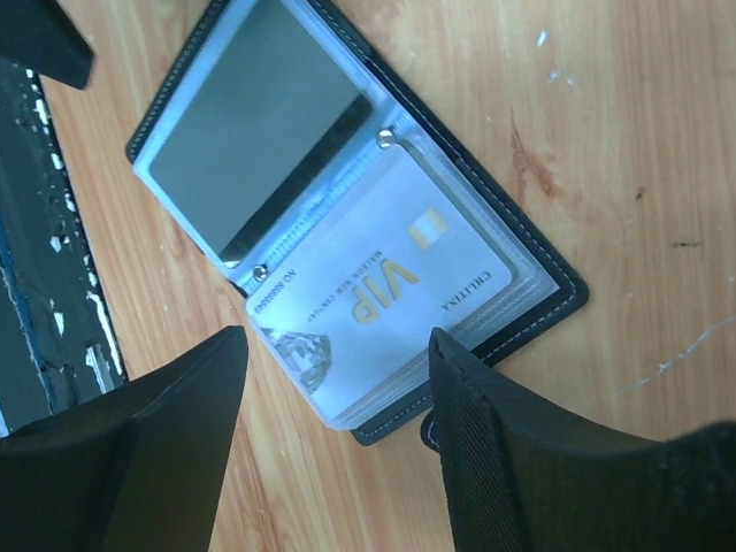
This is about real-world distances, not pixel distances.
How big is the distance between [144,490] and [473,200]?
4.28 inches

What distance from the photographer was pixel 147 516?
0.257 ft

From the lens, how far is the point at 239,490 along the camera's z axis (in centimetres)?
23.6

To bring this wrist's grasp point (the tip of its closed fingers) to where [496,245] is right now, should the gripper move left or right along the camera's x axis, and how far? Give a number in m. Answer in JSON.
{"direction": "right", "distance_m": 0.047}

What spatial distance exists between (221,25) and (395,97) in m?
0.066

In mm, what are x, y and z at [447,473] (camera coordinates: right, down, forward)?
(18, 46, 116)

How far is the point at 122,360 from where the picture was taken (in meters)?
0.247

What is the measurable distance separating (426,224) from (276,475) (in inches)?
5.60

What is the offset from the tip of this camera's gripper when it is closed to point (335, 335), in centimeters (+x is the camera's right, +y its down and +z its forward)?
(-0.1, 0.2, 2.1)

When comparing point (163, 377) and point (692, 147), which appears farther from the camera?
point (692, 147)

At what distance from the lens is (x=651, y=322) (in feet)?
0.482

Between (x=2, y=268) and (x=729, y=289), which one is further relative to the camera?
(x=2, y=268)

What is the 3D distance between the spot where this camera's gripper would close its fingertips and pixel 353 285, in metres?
0.022

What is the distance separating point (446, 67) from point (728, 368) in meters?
0.119

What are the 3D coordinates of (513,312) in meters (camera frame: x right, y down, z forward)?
(0.044, 0.011, 0.150)

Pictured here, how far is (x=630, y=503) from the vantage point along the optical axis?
46 millimetres

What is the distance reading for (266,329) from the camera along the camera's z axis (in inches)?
7.22

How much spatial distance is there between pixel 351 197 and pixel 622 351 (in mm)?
96

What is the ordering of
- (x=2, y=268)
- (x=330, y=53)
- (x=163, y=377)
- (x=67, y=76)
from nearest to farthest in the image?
(x=163, y=377), (x=67, y=76), (x=330, y=53), (x=2, y=268)

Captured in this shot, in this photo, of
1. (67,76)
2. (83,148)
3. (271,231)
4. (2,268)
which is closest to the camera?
(67,76)

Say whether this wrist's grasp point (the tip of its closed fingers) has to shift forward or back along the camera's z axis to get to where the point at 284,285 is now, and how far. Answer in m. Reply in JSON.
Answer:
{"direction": "forward", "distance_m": 0.027}

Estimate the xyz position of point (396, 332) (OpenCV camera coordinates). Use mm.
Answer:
(9, 18, 160)

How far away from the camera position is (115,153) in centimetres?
21.2

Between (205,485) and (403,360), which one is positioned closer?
(205,485)

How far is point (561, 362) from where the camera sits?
0.160 meters

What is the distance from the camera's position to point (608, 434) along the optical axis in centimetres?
7.5

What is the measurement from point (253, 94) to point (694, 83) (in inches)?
5.09
